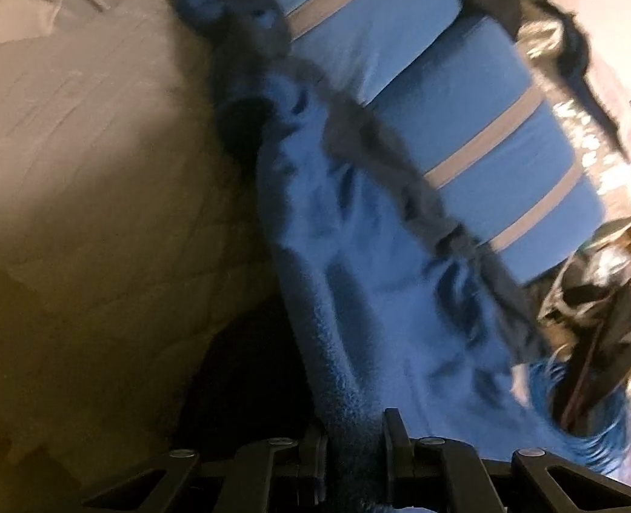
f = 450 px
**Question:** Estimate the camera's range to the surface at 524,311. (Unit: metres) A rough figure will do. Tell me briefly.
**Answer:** The estimated depth of the surface at 524,311 from the camera is 0.80 m.

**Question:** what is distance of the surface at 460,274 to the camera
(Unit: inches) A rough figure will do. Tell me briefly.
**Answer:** The depth of the surface at 460,274 is 26 in.

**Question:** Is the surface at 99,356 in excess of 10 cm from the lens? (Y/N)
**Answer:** Y

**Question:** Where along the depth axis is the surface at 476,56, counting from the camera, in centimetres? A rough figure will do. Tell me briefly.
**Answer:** The range from the camera to the surface at 476,56 is 68 cm.

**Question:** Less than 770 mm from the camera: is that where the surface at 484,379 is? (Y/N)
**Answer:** Y

